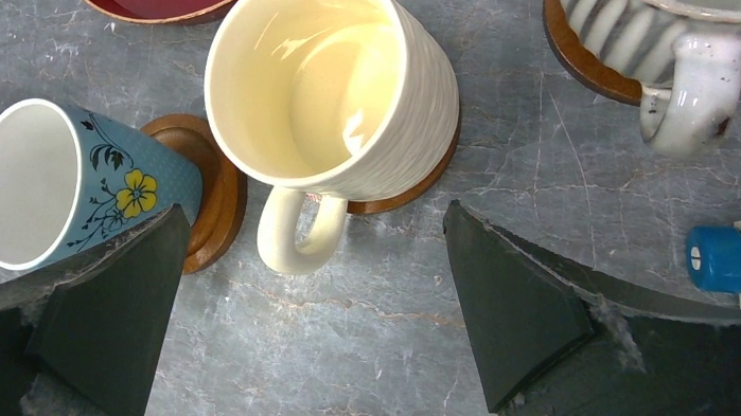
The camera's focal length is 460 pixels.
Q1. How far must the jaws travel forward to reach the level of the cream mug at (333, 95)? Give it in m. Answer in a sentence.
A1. Depth-wise, along the approach, the cream mug at (333, 95) lies in front of the fingers by 0.112 m.

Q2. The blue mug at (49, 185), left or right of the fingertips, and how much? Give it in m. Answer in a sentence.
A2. The left/right gap between the gripper fingers and the blue mug at (49, 185) measures 0.148 m to the left.

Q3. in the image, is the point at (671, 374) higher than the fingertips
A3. No.

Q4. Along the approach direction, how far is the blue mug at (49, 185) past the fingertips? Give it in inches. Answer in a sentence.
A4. Projected onto the approach axis, the distance from the fingertips to the blue mug at (49, 185) comes to 2.7 in.

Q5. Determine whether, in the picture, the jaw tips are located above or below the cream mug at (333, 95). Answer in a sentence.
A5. In the picture, the jaw tips are below the cream mug at (333, 95).

